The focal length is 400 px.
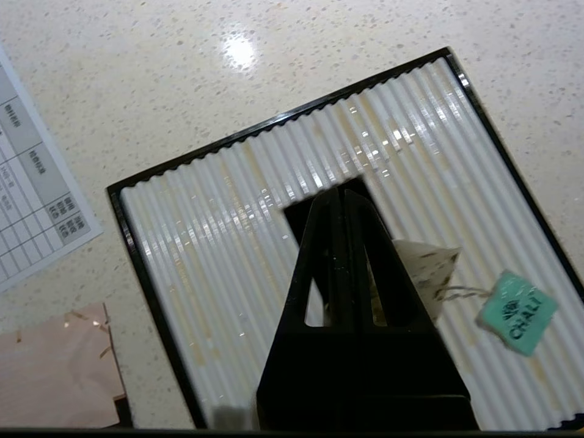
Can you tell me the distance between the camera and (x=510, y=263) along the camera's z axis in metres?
0.126

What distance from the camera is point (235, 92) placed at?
0.305m

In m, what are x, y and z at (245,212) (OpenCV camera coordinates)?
(-0.015, -0.002, 0.135)

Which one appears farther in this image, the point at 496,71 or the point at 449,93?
the point at 496,71

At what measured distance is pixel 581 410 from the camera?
0.385 feet

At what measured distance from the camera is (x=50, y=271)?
28.3 centimetres

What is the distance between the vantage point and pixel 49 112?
307 millimetres

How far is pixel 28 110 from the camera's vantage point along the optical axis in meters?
0.307

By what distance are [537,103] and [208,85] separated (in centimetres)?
25.2

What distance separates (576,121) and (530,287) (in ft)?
0.795

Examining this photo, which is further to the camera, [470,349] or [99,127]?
[99,127]

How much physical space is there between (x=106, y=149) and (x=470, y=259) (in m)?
0.269

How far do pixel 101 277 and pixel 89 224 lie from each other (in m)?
0.040

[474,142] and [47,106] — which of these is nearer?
[474,142]

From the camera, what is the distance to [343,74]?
0.996 ft

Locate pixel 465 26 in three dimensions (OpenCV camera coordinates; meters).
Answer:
(0.137, -0.152, 0.309)

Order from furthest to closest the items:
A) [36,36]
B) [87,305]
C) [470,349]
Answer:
1. [36,36]
2. [87,305]
3. [470,349]

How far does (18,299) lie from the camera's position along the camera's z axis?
0.917 feet

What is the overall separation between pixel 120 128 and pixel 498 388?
0.957 feet

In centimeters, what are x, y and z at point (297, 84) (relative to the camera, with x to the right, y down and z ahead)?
(0.4, -10.2, 30.3)

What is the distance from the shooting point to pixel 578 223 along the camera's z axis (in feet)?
0.917

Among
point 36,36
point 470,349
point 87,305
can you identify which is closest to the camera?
point 470,349

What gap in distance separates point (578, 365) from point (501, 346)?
0.080 ft
